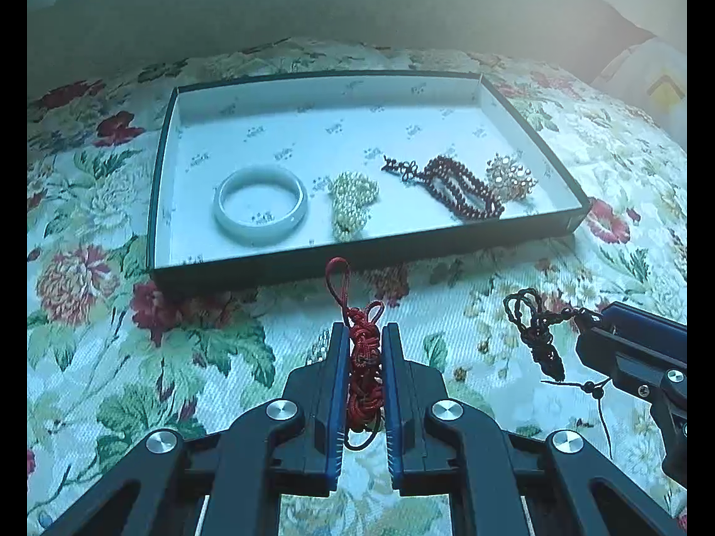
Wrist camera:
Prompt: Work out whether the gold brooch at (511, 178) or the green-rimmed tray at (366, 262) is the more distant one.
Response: The gold brooch.

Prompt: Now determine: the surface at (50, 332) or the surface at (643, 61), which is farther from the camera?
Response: The surface at (643, 61).

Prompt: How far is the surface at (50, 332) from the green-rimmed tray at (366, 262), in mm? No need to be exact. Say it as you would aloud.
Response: Two hundred twenty-four millimetres.

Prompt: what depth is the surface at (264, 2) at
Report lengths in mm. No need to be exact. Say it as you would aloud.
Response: Four hundred fifty-six millimetres.

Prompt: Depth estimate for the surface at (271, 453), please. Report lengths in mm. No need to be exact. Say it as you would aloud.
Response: Sixty-eight millimetres.

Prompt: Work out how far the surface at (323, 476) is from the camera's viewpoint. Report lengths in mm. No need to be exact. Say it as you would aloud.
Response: Sixty-five millimetres.

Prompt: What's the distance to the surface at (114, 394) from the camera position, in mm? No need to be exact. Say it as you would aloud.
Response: One hundred eighty-seven millimetres.

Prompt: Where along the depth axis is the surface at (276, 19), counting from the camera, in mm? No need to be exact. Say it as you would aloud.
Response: Four hundred eighty-three millimetres.

